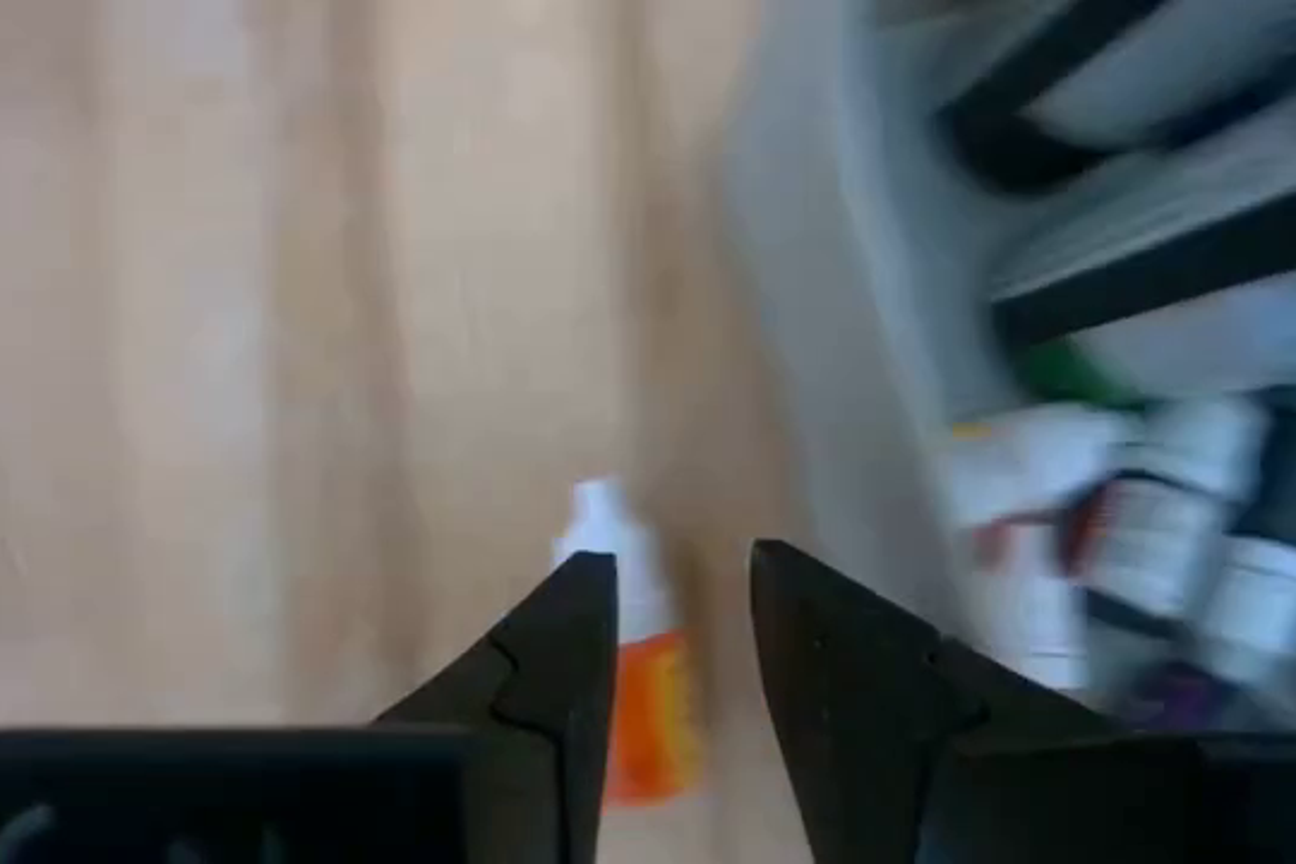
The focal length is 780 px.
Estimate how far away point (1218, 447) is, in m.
0.122
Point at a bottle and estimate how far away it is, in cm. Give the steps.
Position in the image: (658, 747)
Edge pixels: (595, 481), (663, 798)
Span in the image = sqrt((663 - 595)^2 + (798 - 481)^2) = 324 px
Physical span: about 5.4 cm
Distance from the camera = focal length * physical span / span in the image = 780 * 5.4 / 324 = 13.0 cm
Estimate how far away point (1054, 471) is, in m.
0.121
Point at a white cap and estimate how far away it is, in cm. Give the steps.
Position in the image: (603, 529)
Edge pixels: (573, 505), (661, 631)
Span in the image = sqrt((661 - 573)^2 + (631 - 505)^2) = 154 px
Physical span: about 2.6 cm
Distance from the camera = focal length * physical span / span in the image = 780 * 2.6 / 154 = 13.2 cm
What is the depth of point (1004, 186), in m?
0.136
